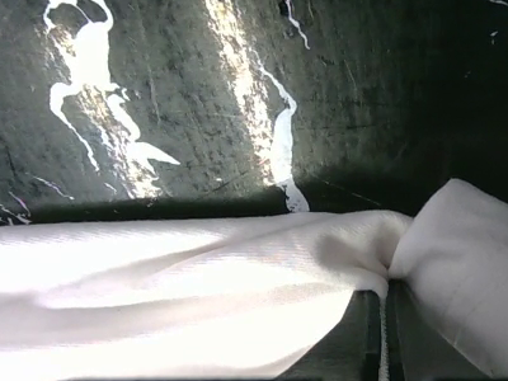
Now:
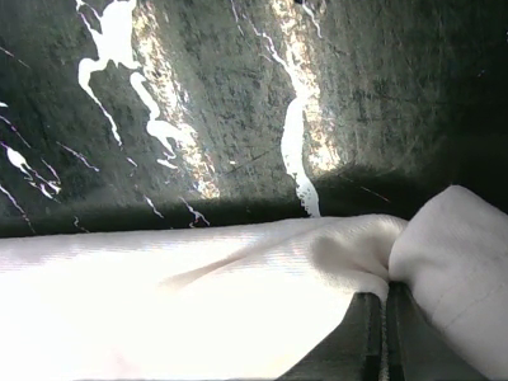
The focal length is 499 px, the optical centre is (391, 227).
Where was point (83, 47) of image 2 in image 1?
[54, 71]
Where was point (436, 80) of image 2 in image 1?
[424, 84]
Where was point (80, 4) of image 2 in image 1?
[51, 27]
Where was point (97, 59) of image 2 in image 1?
[70, 83]
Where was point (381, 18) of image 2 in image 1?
[369, 26]
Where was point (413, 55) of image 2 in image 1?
[401, 60]
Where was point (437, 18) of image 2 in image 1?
[423, 24]
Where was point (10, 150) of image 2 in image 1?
out of view
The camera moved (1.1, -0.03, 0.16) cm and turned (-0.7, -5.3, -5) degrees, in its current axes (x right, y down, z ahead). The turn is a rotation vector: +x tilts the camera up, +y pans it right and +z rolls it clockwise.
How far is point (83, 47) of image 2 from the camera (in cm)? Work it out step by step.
Same point in image 1: (54, 71)
Lens distortion: small
Without the rotation = (54, 71) rotated by (0.7, 5.3, 5) degrees = (130, 47)
Shift in x = 130 - 83 = 47 px
Pixels from centre = 130 - 391 = -261 px
Depth = (focal length * move right - pixels from centre * move ahead) / shift = (499 * 1.1 - (-261) * 0.16) / 47 = (548.9 - (-41.76)) / 47 = 590.66 / 47 = 12.6 cm
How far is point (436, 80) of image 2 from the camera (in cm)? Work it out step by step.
Same point in image 1: (424, 84)
Lens distortion: small
Without the rotation = (424, 84) rotated by (0.7, 5.3, 5) degrees = (484, 81)
Shift in x = 484 - 436 = 48 px
Pixels from centre = 484 - 391 = 93 px
Depth = (focal length * move right - pixels from centre * move ahead) / shift = (499 * 1.1 - 93 * 0.16) / 48 = (548.9 - 14.88) / 48 = 534.02 / 48 = 11.1 cm
